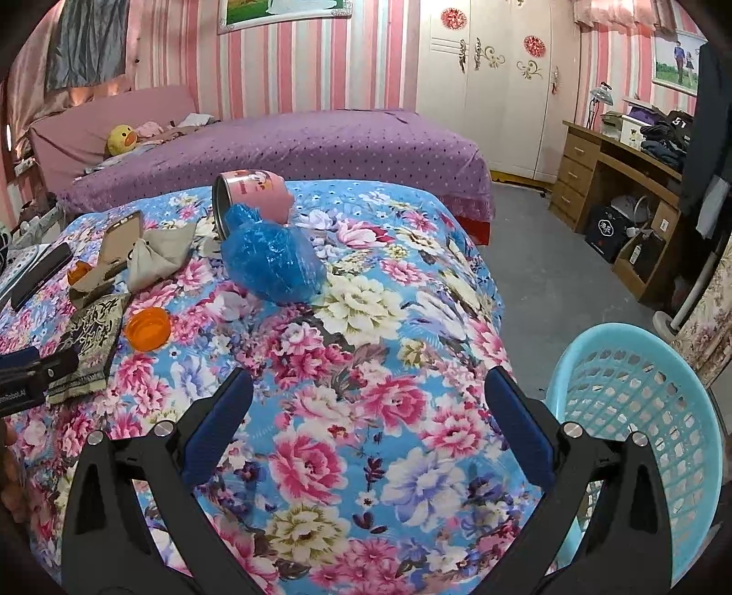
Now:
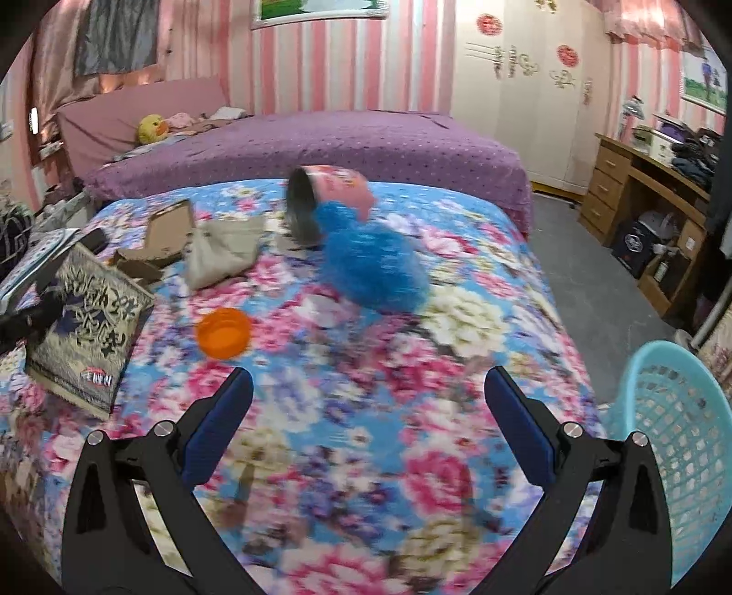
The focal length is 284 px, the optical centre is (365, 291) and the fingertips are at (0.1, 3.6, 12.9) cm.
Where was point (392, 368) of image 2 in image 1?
[281, 356]
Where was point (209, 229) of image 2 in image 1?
[149, 238]
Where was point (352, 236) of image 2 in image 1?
[245, 234]
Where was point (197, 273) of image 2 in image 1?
[133, 278]
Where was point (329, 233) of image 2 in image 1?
[231, 233]
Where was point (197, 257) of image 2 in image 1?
[136, 264]
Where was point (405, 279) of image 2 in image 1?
[291, 271]
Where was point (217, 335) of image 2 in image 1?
[143, 331]
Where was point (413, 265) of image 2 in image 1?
[304, 257]
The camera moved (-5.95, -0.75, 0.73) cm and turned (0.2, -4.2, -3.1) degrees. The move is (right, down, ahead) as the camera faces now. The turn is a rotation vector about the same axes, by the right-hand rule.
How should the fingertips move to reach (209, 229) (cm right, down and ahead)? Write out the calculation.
Match in image 1: (149, 238)
Lens distortion: too large to triangulate
Estimated depth ≈ 25.2 cm
Right of the camera ≈ -15.9 cm
Down from the camera ≈ -6.3 cm
From the fingertips = (right, down, depth) - fingertips = (-15.9, -6.3, 25.2) - (0.1, 3.6, 12.9) = (-16.0, -9.9, 12.3) cm
Between the fingers? no
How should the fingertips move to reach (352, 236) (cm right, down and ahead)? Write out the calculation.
Match in image 1: (245, 234)
Lens distortion: too large to triangulate
Estimated depth ≈ 17.8 cm
Right of the camera = (x - centre x) × depth / focal length = (352 - 365) × 17.8 / 284 = -0.8 cm
Down from the camera = (y - centre y) × depth / focal length = (236 - 291) × 17.8 / 284 = -3.4 cm
From the fingertips = (right, down, depth) - fingertips = (-0.8, -3.4, 17.8) - (0.1, 3.6, 12.9) = (-0.9, -7.0, 4.9) cm
Between the fingers? no
